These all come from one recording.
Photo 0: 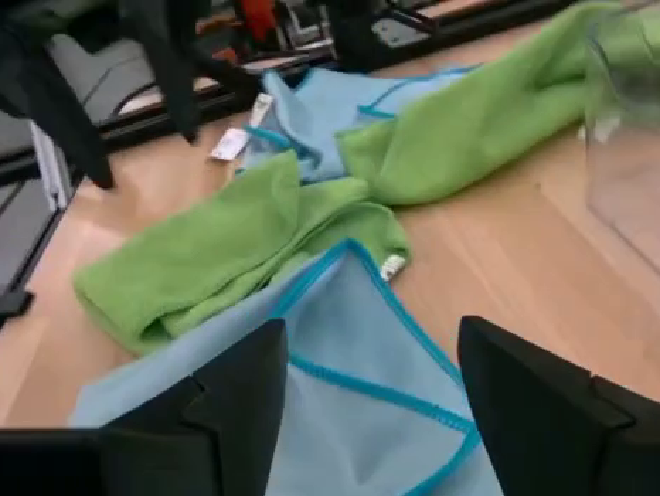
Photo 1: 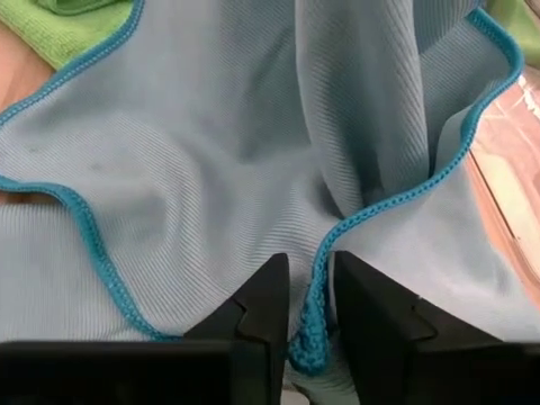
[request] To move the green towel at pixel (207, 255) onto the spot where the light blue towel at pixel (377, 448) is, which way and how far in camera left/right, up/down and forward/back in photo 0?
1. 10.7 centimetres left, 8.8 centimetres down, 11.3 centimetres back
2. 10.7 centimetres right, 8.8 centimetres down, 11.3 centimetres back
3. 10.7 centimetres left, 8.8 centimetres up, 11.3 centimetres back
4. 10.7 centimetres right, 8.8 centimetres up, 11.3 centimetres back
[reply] 2. 10.7 centimetres right, 8.8 centimetres down, 11.3 centimetres back
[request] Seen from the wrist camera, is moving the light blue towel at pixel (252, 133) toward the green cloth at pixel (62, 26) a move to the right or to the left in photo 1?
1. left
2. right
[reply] 1. left
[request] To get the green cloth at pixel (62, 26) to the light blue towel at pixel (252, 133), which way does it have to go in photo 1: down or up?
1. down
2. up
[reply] 1. down
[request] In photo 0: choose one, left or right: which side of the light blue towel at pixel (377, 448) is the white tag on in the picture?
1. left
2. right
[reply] 1. left
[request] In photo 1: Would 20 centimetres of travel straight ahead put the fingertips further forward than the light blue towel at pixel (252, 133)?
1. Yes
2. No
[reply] 1. Yes
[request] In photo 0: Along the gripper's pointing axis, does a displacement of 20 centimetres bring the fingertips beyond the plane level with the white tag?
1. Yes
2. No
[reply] 2. No
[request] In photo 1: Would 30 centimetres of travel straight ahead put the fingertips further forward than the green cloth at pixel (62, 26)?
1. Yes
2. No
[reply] 1. Yes
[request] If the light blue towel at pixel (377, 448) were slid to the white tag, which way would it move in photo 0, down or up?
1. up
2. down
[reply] 1. up
